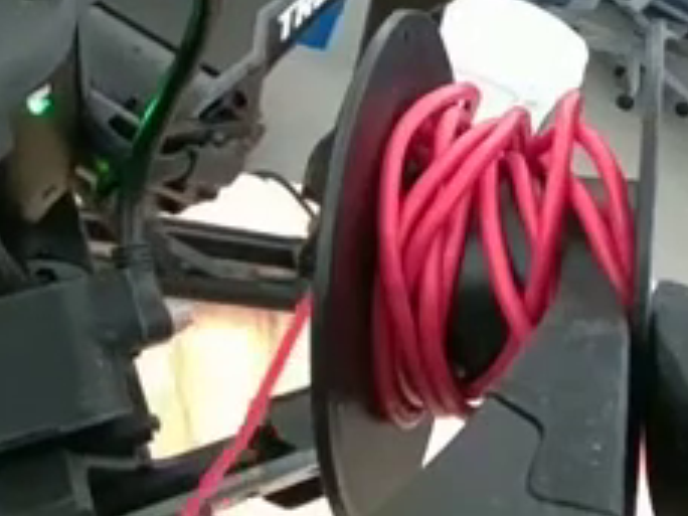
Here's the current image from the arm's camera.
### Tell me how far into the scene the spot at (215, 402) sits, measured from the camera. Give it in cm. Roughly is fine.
71 centimetres

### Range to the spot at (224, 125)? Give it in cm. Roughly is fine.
35 centimetres

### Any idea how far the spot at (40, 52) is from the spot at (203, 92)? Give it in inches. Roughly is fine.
4 inches

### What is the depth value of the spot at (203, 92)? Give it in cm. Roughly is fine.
33 centimetres

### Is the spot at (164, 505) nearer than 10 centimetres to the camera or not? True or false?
False

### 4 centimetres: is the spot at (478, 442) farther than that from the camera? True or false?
True

